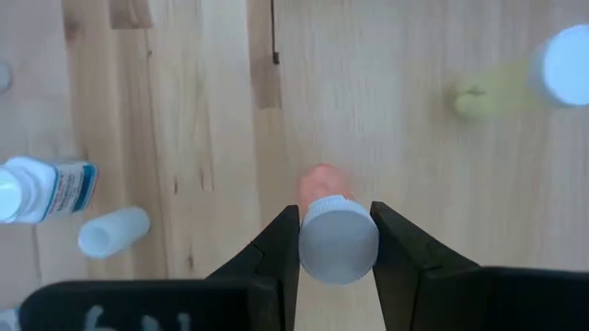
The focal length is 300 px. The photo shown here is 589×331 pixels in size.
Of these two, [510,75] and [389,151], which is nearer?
[510,75]

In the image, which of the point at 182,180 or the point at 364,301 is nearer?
the point at 364,301

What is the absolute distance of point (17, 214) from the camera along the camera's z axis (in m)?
0.21

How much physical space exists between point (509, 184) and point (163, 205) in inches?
11.31

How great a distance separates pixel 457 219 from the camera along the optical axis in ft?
0.53

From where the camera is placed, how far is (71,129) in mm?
289

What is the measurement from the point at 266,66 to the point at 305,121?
166mm

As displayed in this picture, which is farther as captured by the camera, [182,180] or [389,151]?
[182,180]

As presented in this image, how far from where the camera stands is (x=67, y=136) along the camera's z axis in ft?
0.95

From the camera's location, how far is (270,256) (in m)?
0.07

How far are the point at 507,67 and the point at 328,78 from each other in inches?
3.14

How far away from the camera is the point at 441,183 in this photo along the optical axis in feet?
0.53

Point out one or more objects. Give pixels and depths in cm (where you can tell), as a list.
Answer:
- orange-bodied medicine bottle (320, 184)
- pale yellow bottle (515, 83): 11.6 cm

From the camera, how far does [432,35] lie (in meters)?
0.16

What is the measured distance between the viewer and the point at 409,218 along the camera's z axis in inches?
6.34

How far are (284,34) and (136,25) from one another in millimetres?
216

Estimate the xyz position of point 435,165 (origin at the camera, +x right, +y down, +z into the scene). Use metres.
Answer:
(0.074, -0.002, 0.161)

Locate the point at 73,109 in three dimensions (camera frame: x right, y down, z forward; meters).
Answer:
(-0.221, -0.057, 0.289)
